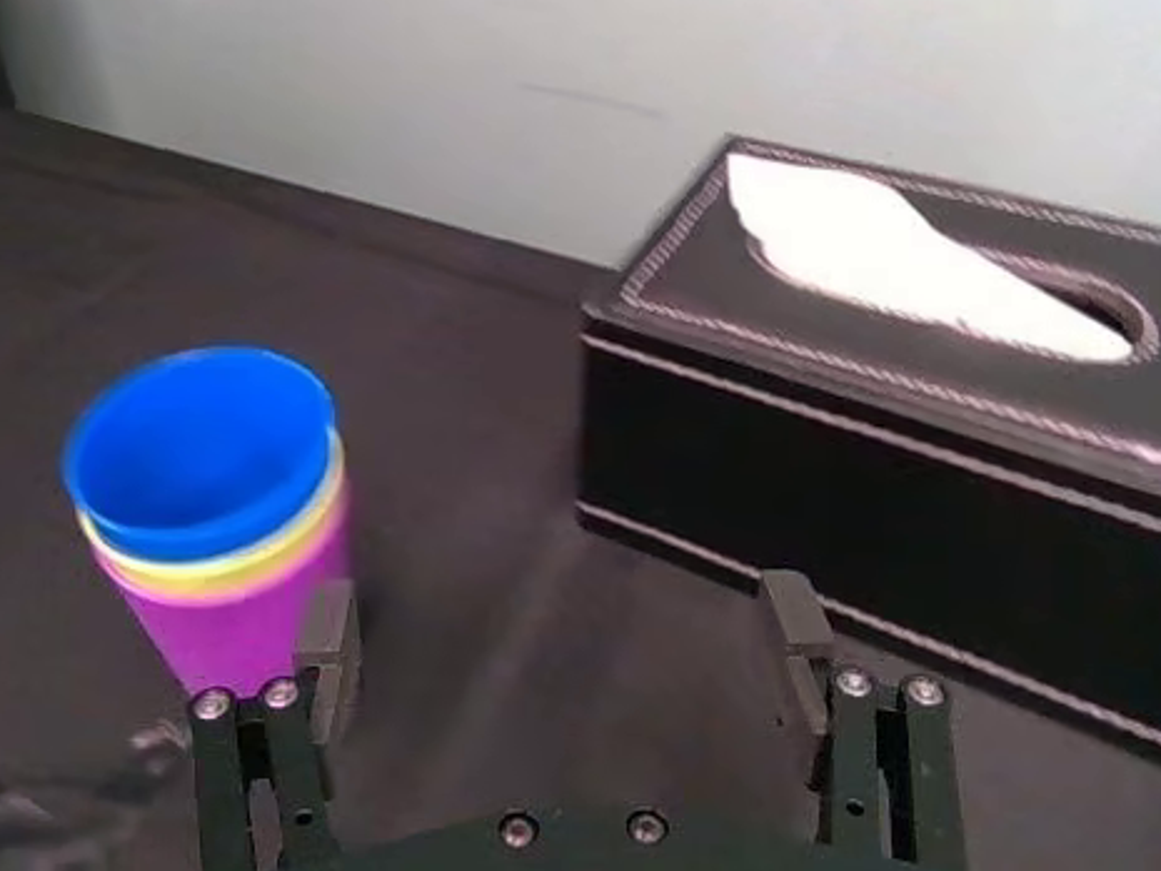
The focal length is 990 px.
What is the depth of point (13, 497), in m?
0.365
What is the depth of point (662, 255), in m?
0.309
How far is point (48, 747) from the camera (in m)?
0.285
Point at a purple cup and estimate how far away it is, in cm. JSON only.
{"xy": [230, 642], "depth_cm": 23.6}
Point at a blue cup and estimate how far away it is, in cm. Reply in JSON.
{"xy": [203, 447], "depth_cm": 26.6}
